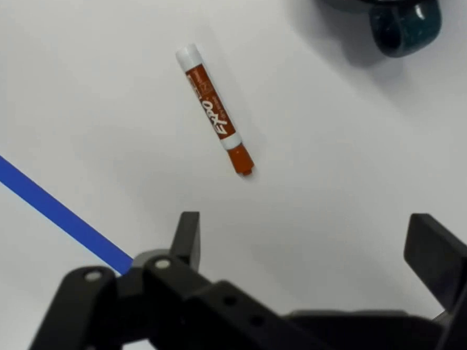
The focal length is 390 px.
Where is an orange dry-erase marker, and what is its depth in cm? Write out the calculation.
Position in the image: (190, 58)
Edges: (184, 47), (249, 173)
Apparent size = sqrt((249 - 184)^2 + (173 - 47)^2) = 142 px
Real size ≈ 12.2 cm
Depth = focal length * real size / apparent size = 390 * 12.2 / 142 = 33.5 cm
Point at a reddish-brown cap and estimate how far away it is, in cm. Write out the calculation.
Position in the image: (243, 164)
Edges: (235, 148), (248, 174)
Apparent size = sqrt((248 - 235)^2 + (174 - 148)^2) = 29 px
Real size ≈ 2.8 cm
Depth = focal length * real size / apparent size = 390 * 2.8 / 29 = 37.7 cm
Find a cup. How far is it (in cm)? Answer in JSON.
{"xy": [405, 12], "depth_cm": 23.5}
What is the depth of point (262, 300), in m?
0.41
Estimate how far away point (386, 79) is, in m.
0.32
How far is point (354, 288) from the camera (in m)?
0.39
